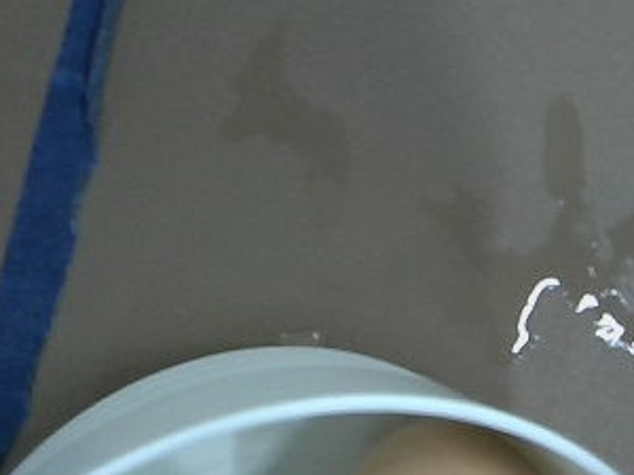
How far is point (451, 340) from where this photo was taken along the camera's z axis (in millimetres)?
169

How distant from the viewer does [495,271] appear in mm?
166

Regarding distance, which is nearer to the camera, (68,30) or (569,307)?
(68,30)

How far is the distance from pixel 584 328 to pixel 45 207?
92 millimetres

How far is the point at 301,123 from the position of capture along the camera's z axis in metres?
0.15

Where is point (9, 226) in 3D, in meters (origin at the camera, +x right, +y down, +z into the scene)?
(-0.047, -0.002, 0.155)

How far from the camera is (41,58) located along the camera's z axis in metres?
0.15

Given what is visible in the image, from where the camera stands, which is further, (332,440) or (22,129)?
(332,440)

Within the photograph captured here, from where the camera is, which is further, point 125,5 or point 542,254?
point 542,254

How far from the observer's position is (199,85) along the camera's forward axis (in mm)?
151

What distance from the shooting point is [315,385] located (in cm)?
14.5

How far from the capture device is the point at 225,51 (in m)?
0.15

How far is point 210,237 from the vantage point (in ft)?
0.52

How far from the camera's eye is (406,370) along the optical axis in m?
0.17

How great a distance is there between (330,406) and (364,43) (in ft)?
0.18

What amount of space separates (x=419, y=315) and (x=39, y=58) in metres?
0.07

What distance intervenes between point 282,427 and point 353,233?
35 mm

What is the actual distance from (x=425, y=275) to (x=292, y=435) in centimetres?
3.5

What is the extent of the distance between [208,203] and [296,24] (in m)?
0.03

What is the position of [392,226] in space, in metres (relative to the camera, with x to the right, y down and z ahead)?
(0.012, -0.002, 0.161)

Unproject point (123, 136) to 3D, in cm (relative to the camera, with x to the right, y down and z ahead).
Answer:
(-3.0, -1.6, 15.2)
